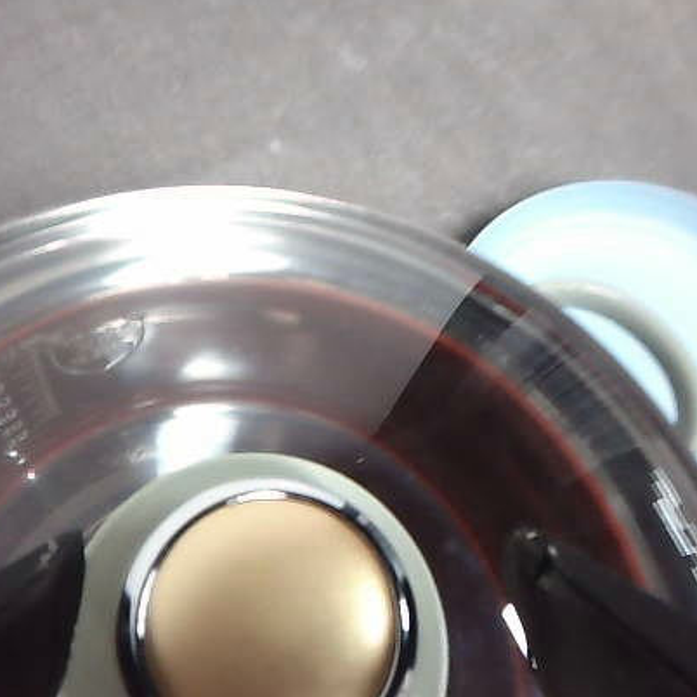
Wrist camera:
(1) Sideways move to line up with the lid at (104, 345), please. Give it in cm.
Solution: 5.5 centimeters left
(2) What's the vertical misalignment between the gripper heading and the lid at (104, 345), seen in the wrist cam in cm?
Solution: 0.6 centimeters up
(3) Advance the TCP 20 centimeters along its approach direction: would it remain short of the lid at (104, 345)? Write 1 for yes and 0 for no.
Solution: 0
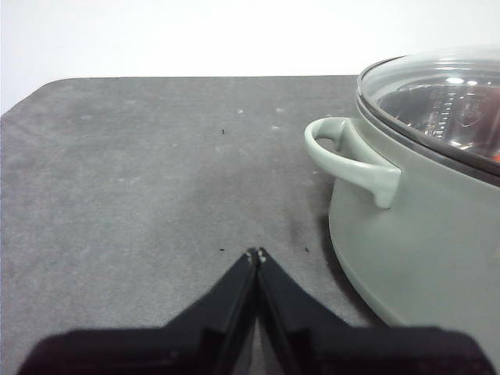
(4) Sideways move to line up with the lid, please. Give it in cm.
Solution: 15.6 centimeters right
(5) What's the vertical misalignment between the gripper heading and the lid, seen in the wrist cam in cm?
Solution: 3.7 centimeters up
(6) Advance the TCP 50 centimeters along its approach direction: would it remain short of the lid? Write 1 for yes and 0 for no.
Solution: 0
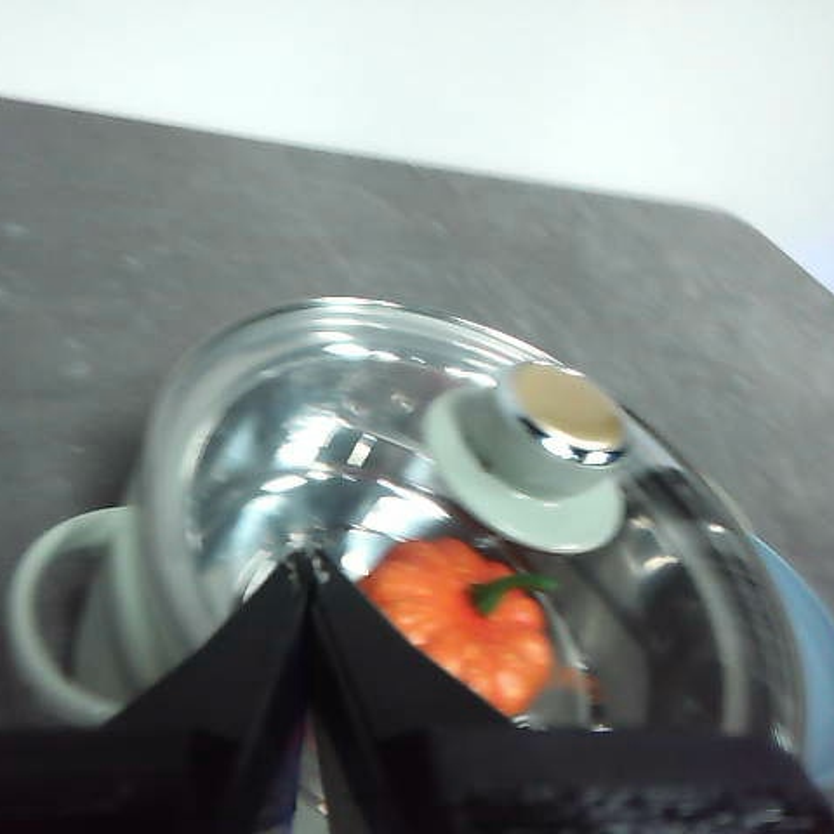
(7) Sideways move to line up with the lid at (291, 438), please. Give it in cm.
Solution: 0.7 centimeters left
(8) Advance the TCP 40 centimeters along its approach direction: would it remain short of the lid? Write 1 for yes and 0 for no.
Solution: 0
